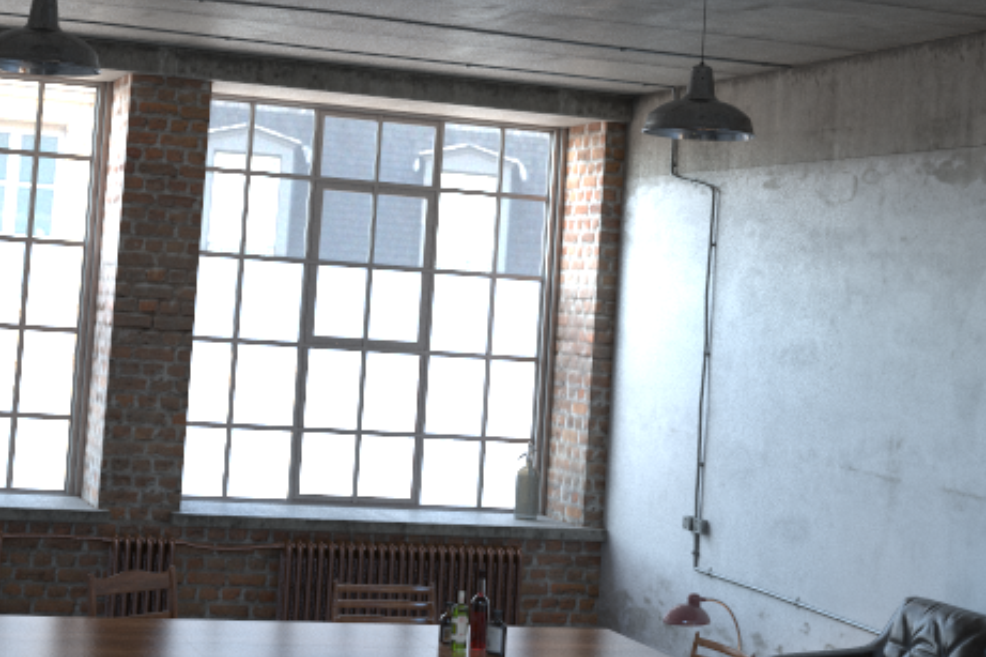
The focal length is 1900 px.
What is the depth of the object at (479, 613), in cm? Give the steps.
Endpoints: (480, 574), (478, 652)
True size ≈ 32.4 cm
Size in pixels = √((480 − 478)² + (652 − 574)²) = 78 px
Distance = focal length × true size ÷ size in pixels = 1900 × 32.4 ÷ 78 = 789.2 cm
